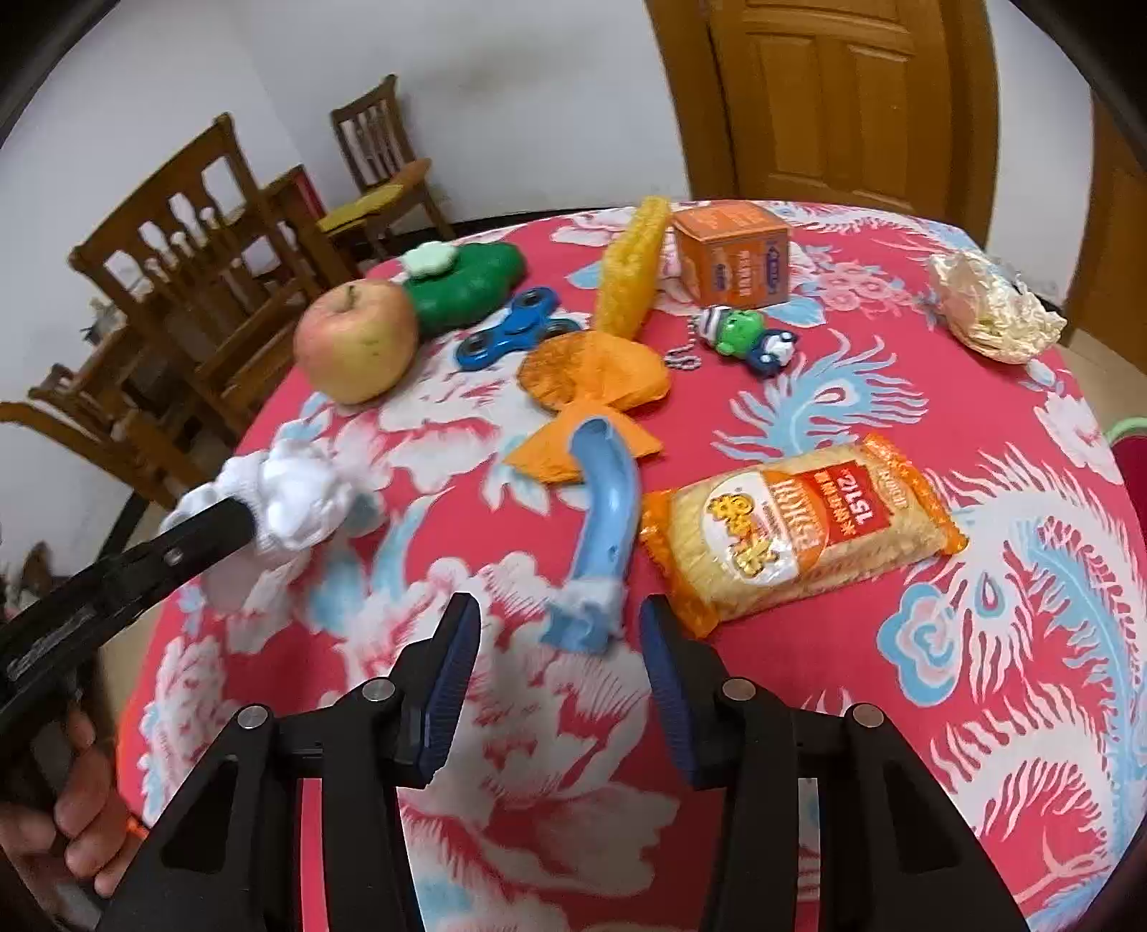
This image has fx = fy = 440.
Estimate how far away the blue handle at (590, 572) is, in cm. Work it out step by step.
True span ≈ 7.1 cm
Edge pixels: (579, 652), (612, 426)
Apparent span = √((612 − 579)² + (652 − 426)²) = 228 px
Distance from the camera = focal length × true span / apparent span = 440 × 7.1 / 228 = 13.7 cm
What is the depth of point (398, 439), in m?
0.21
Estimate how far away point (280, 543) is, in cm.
14.0
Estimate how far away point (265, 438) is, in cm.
27.0
